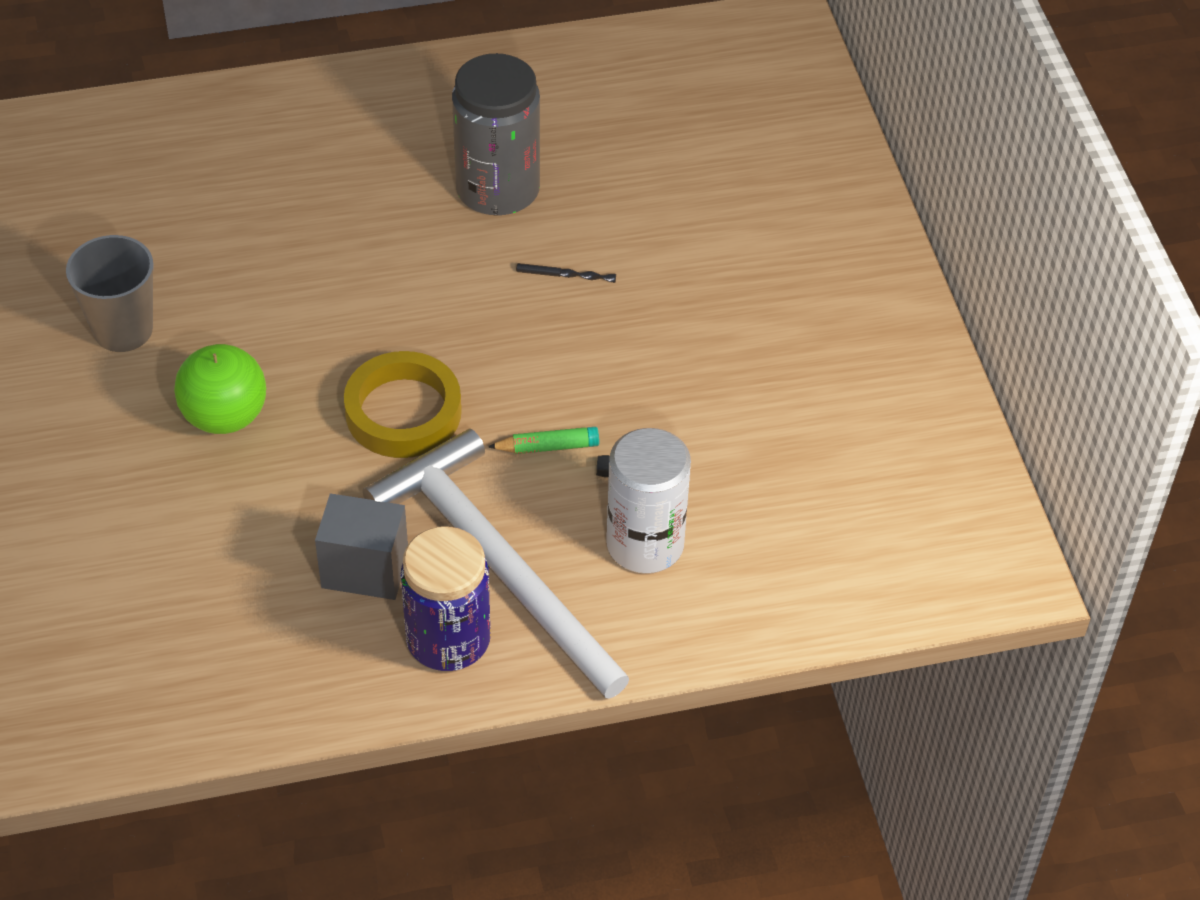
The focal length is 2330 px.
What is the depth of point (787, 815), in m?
2.808
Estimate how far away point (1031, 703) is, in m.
2.154
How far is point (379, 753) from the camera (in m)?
1.861
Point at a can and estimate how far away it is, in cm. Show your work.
Position in the image: (647, 500)
Opposite edges: (608, 499), (687, 502)
Apparent size = sqrt((687 - 608)^2 + (502 - 499)^2) = 79 px
True size ≈ 6.4 cm
Depth = focal length * true size / apparent size = 2330 * 6.4 / 79 = 188.8 cm
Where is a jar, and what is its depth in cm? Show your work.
Position in the image: (446, 598)
Opposite edges: (403, 600), (489, 597)
Apparent size = sqrt((489 - 403)^2 + (600 - 597)^2) = 86 px
True size ≈ 6.9 cm
Depth = focal length * true size / apparent size = 2330 * 6.9 / 86 = 186.9 cm
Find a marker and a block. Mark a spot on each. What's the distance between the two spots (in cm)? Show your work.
Marker: pixel (549, 440), depth ≈ 203.0 cm
Block: pixel (361, 546), depth ≈ 189.2 cm
Gap across the image ≈ 17.3 cm
Depth gap = 203.0 - 189.2 = 13.8 cm
Straight-line distance = sqrt(gap across the image^2 + depth gap^2) = sqrt(17.3^2 + 13.8^2) = 22.1 cm
